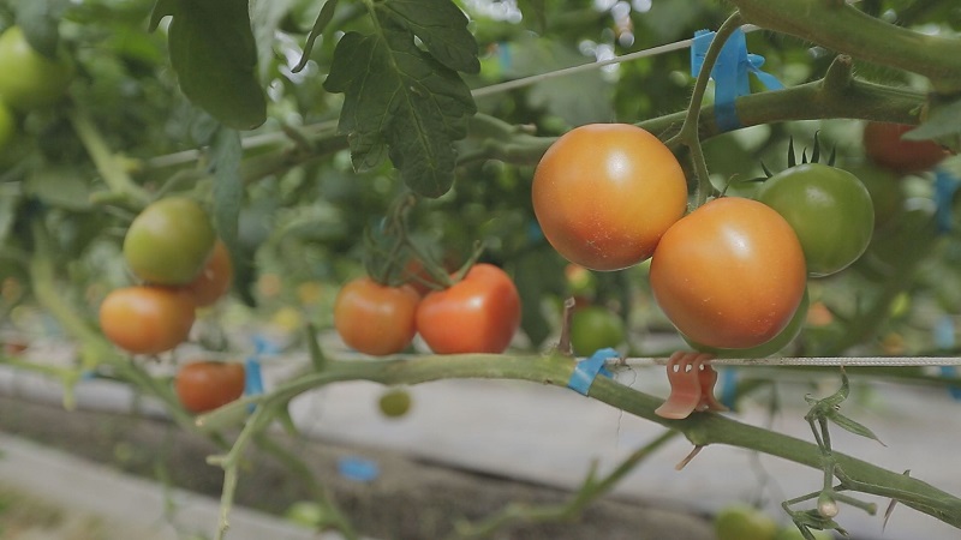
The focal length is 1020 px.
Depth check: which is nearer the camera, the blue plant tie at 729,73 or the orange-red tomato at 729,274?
the orange-red tomato
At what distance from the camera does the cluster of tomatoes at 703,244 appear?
45.8 cm
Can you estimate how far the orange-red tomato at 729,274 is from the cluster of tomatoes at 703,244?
1.8 cm
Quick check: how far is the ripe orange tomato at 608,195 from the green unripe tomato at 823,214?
11.3 cm
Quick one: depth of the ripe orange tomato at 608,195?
46.7 cm
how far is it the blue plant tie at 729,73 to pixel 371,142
18.9 cm
